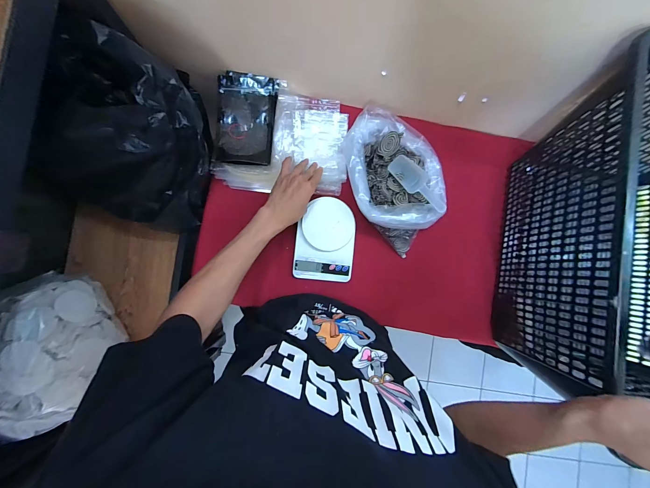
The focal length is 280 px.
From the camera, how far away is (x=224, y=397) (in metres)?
0.265

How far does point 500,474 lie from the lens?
181.8cm

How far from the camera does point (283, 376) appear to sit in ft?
0.954

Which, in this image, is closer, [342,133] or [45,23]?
[45,23]

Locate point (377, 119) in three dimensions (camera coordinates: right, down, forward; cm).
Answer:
(11.9, -27.8, 62.1)

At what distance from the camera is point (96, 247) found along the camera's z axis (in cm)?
83.1

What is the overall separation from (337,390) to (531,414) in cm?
24.6

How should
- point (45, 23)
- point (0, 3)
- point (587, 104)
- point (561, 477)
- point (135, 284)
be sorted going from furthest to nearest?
point (561, 477) > point (135, 284) > point (587, 104) > point (45, 23) > point (0, 3)

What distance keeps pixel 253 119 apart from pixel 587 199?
627 millimetres

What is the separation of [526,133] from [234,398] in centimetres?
80.9

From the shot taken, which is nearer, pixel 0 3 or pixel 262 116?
pixel 0 3

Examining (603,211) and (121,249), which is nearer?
(603,211)

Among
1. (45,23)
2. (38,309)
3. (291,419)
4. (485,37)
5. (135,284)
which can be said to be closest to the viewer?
(291,419)

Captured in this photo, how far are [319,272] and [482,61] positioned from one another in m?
0.548

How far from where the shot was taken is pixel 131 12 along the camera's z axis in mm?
504

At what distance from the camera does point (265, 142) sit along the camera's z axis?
2.029 feet

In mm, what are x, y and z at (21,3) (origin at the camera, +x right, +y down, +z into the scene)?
(-374, -296, 342)

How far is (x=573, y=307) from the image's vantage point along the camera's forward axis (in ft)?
1.351

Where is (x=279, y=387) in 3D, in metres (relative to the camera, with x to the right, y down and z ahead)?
(-0.044, 0.141, 0.273)

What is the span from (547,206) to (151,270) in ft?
3.196

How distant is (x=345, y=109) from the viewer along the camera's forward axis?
25.52 inches

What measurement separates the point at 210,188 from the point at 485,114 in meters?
0.626

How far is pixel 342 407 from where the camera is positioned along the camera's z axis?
10.69 inches
